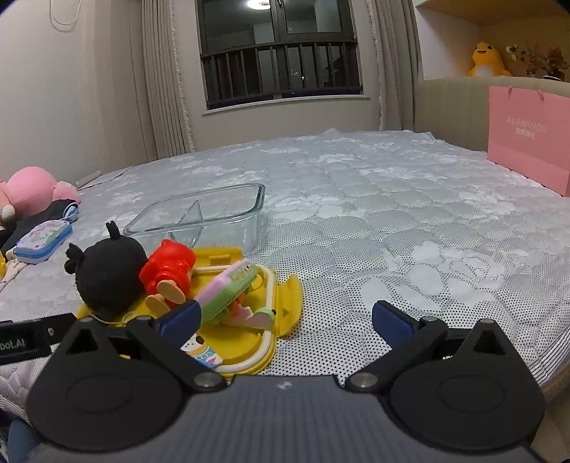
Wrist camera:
1. Range to pixel (186, 289)? (in centimeters) Leave out the unit.
21.5
2. Depth of pixel (240, 350) from the viewer? (in centimeters) Leave out the unit.
18.3
3. What is the depth value of pixel (170, 151)? (in centimeters) Leave out the unit.
205.3
